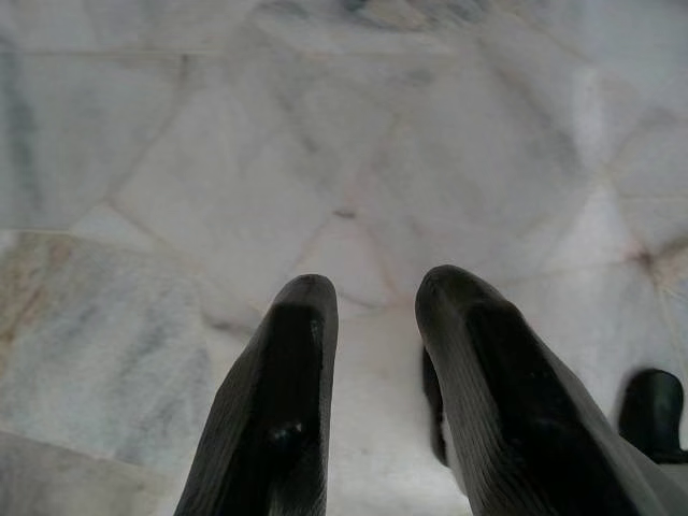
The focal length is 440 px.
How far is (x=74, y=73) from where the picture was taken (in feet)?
2.766

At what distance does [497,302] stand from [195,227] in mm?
697

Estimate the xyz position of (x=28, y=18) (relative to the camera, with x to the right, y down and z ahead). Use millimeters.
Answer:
(-635, -473, 855)

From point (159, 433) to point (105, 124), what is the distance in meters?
0.575

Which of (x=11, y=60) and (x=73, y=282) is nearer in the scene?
(x=73, y=282)

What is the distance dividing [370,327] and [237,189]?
312mm

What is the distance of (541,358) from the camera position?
64mm

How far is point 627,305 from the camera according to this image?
2.151 feet

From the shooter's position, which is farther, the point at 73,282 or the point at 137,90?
the point at 137,90

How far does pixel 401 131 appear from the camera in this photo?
70.8 cm

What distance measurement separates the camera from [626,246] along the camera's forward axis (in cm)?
66.8

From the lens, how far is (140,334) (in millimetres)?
690

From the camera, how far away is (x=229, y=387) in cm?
6.7

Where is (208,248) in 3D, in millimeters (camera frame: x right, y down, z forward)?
(-229, -15, 702)

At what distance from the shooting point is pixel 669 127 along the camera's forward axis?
0.704m

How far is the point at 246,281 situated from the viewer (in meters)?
0.691

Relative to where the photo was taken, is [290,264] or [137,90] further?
[137,90]

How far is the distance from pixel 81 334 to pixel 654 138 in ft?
3.198

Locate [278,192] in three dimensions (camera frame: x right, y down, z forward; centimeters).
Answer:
(-11.5, -10.6, 70.6)

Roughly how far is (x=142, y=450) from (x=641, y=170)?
0.896m

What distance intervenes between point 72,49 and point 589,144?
3.178ft
